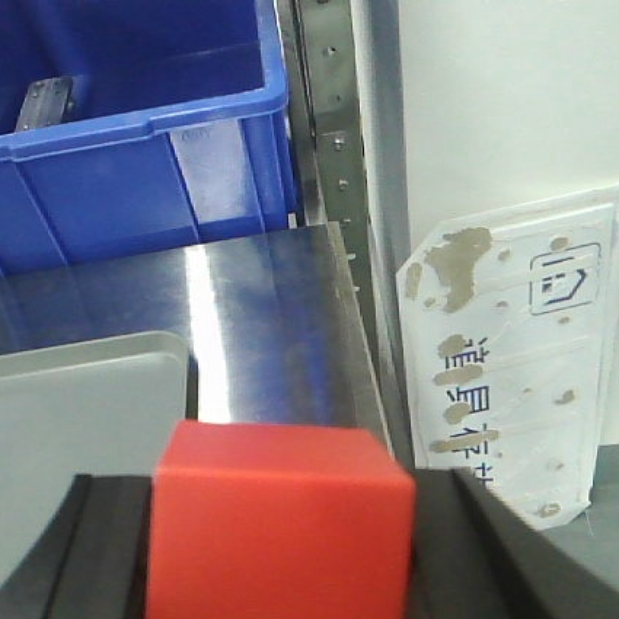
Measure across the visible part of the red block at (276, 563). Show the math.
Real size ≈ 3.2 cm
Endpoints: (149, 559), (411, 568)
Apparent size = √((411 - 149)² + (568 - 559)²) = 262 px
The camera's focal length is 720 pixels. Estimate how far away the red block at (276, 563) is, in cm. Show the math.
Depth = focal length × real size / apparent size = 720 × 3.2 / 262 = 8.8 cm
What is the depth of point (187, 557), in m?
0.089
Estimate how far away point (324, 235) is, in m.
0.660
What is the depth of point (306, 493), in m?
0.091
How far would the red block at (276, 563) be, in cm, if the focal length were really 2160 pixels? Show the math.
Depth = focal length × real size / apparent size = 2160 × 3.2 / 262 = 26.4 cm
